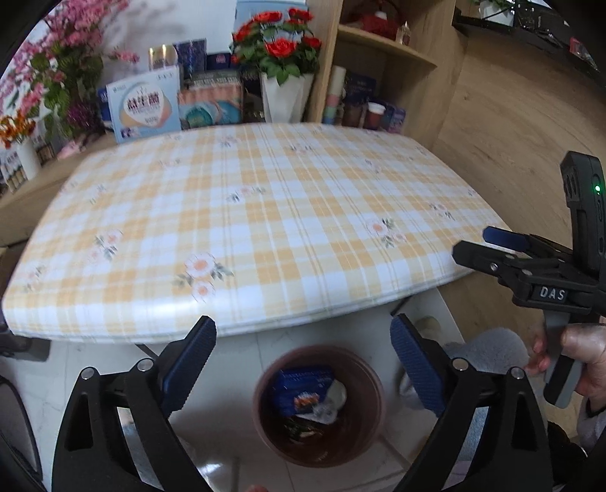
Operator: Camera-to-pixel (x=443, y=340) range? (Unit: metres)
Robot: 0.745
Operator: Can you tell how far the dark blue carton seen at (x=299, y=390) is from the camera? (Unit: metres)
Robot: 0.475
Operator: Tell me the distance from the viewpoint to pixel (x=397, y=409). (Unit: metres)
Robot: 0.578
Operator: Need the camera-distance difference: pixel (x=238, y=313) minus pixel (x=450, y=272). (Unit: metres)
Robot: -0.086
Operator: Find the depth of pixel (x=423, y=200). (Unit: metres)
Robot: 0.447
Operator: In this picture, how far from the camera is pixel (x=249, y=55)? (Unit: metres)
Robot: 0.449
